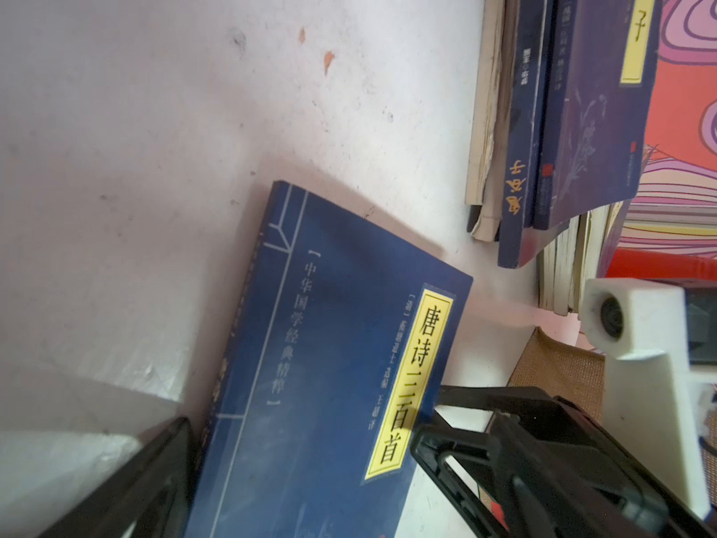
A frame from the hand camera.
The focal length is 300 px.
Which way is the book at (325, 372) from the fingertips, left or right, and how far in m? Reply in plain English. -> 0.005 m left.
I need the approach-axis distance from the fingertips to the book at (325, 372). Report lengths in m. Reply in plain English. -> The book at (325, 372) is 0.028 m ahead.
